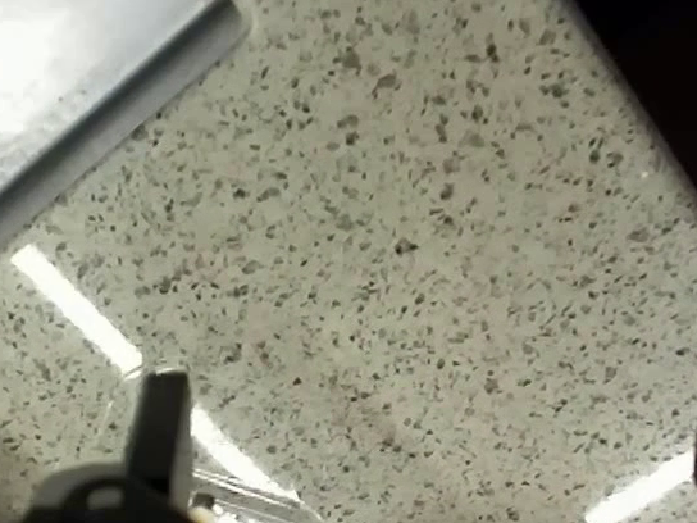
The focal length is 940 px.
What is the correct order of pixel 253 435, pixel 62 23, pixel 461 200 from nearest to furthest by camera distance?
pixel 461 200 → pixel 253 435 → pixel 62 23

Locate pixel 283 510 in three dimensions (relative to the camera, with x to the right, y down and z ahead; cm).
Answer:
(-2.8, 10.9, 40.3)

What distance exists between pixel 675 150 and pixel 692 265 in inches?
19.77

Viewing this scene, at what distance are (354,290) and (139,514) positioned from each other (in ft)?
0.86

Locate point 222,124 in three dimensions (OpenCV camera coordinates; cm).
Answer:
(-4.6, -4.9, 34.0)

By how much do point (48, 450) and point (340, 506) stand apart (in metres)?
0.13

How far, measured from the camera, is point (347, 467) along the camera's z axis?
15.70 inches

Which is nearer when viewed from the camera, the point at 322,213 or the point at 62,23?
the point at 322,213

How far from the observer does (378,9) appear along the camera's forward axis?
331 mm

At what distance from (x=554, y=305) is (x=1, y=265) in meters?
0.22

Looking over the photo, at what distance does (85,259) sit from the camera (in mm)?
352

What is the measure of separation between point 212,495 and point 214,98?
17.0 cm

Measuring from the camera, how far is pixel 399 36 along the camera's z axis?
0.34 meters

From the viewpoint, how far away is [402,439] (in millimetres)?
396

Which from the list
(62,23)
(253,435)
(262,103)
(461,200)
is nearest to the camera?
(262,103)

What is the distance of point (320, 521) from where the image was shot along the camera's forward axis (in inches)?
16.03

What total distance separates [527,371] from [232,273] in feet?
0.42

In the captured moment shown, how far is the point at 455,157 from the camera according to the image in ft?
1.16

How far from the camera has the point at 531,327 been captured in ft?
1.26

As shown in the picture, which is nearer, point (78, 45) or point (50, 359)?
point (50, 359)

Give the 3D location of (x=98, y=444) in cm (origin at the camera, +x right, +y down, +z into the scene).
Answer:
(-10.5, 7.6, 38.2)

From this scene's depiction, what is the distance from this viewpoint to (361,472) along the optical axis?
0.40 meters

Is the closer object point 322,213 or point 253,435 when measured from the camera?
point 322,213
